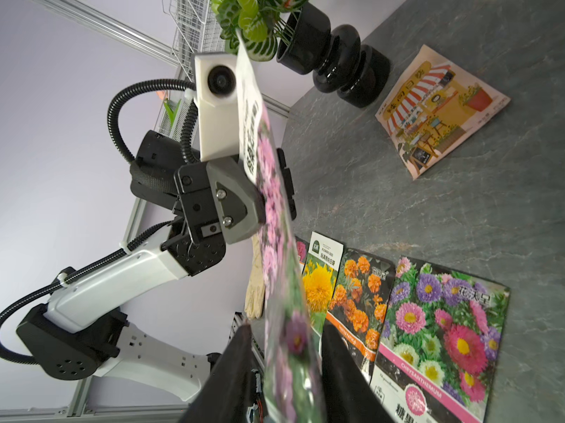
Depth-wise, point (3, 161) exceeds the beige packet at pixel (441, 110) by thirty-two centimetres.
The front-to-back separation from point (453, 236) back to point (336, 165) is twenty-three centimetres.
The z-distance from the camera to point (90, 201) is sixty-seven centimetres.
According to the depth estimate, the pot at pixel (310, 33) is thirty-five centimetres from the camera.
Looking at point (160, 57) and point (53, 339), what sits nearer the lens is point (53, 339).
